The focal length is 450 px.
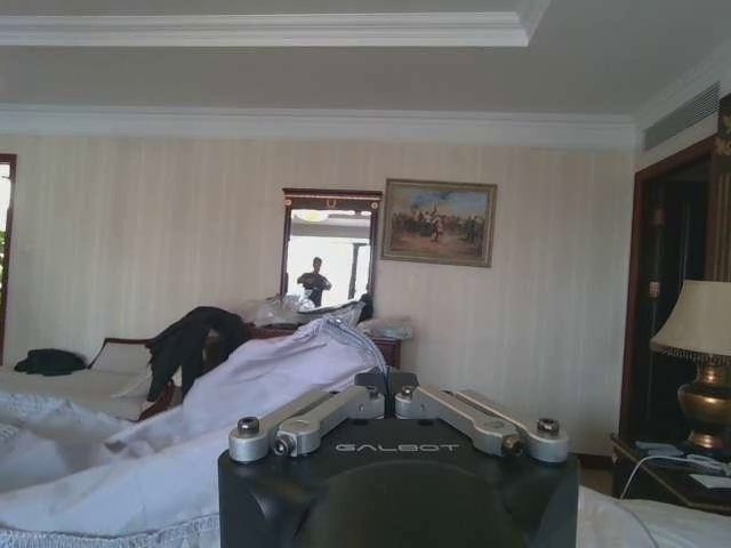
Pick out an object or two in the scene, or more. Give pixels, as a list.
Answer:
- cloth (252, 388)

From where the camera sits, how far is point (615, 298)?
319.1 cm

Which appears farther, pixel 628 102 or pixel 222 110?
pixel 222 110

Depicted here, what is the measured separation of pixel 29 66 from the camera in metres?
2.937

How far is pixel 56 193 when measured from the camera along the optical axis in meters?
3.711

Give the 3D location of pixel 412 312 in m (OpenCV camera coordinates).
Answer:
(0.394, 0.267, 3.363)

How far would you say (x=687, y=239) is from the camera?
117.18 inches

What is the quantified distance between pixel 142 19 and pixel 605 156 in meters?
3.142

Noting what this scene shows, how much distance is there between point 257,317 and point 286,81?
1.590 meters

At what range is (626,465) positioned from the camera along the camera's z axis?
1.896m

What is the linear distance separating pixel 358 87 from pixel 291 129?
740 mm

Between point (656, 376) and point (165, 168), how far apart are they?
12.944 feet

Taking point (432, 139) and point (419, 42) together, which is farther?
point (432, 139)

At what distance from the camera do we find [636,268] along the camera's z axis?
3.069 meters

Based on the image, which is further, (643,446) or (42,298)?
(42,298)

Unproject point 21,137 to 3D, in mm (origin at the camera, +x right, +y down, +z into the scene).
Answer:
(-2874, -1180, 3756)

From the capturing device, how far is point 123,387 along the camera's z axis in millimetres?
3043

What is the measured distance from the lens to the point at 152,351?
2.847 meters
